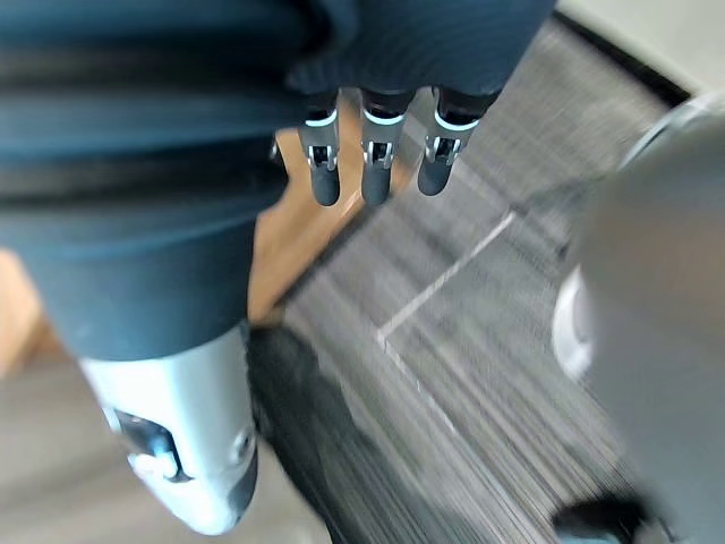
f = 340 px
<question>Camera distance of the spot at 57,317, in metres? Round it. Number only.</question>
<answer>0.06</answer>
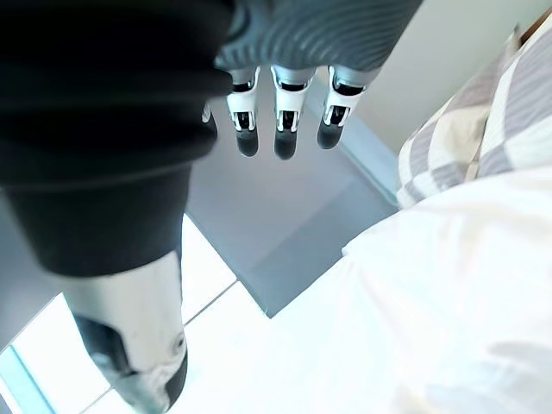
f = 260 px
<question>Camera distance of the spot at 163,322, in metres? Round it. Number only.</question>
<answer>0.07</answer>
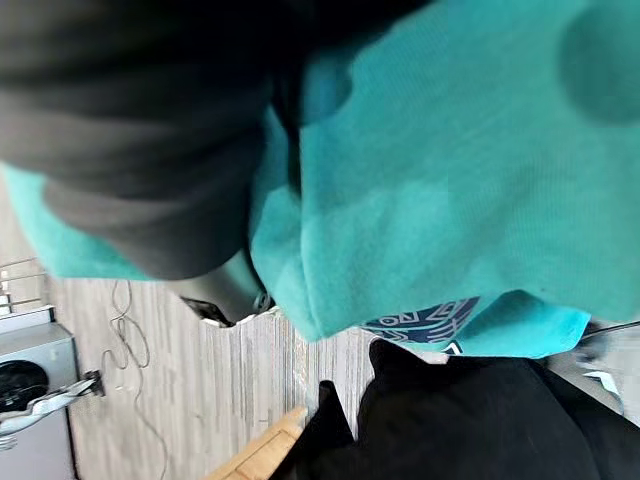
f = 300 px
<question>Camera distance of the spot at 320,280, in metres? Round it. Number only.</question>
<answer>0.07</answer>
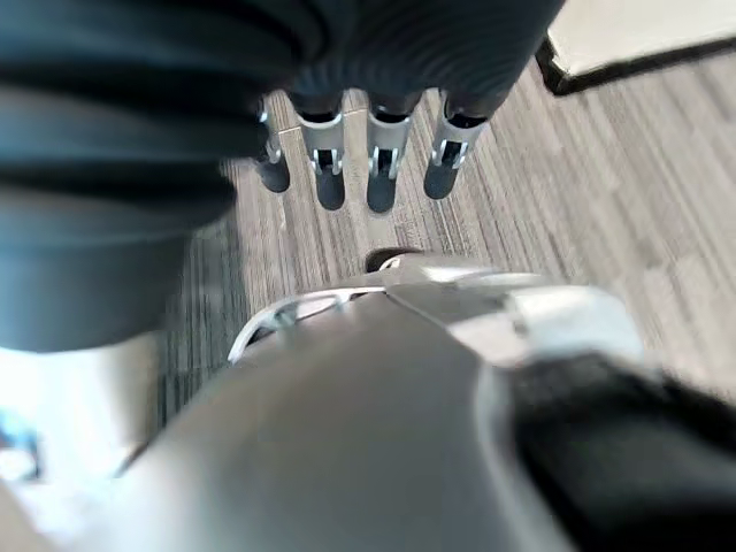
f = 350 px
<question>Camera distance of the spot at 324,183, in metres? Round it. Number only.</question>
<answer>0.18</answer>
